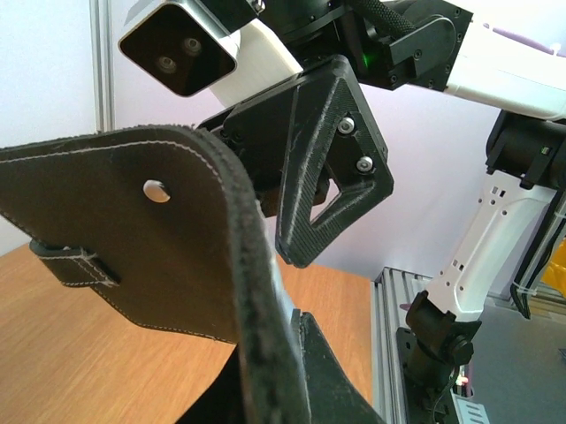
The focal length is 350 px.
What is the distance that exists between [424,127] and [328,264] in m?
0.378

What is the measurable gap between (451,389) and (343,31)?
0.543 m

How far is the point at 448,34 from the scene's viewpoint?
0.783 ft

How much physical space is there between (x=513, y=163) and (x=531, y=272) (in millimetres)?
467

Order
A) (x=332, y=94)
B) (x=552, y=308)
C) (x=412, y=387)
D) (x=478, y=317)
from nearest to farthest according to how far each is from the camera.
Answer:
(x=332, y=94)
(x=478, y=317)
(x=412, y=387)
(x=552, y=308)

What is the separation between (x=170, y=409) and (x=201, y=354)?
94mm

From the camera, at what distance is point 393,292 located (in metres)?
0.741

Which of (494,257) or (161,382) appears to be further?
(161,382)

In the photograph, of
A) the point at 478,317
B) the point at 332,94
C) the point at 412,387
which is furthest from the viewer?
the point at 412,387

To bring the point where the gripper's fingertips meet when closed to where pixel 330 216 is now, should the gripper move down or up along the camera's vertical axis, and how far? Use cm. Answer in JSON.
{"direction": "up", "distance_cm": 3.1}

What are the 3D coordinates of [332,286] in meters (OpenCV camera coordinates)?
(0.111, 0.163, 0.728)

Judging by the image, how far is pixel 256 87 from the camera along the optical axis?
0.183 metres

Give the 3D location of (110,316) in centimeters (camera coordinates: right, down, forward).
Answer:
(-27.4, 17.3, 55.4)

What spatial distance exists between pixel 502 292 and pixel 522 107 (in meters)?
0.599

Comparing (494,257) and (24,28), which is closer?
(494,257)

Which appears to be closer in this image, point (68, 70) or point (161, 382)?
point (161, 382)

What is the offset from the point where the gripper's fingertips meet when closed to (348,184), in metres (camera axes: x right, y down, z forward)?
(0.032, -0.046, 0.070)

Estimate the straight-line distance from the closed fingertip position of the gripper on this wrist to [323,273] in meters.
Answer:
0.687

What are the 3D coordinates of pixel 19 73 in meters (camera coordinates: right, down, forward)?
(-0.459, -0.239, 0.605)

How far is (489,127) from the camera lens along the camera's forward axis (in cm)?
67.3

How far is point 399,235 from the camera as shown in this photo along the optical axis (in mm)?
792

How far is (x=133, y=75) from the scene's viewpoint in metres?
0.774

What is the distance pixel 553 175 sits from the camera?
0.364 meters

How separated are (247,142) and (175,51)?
0.055 metres

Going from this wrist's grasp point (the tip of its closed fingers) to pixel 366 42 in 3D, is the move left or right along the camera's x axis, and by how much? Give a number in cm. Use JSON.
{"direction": "right", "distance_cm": 5.9}

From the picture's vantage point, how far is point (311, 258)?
12.9 centimetres

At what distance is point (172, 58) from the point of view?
157mm
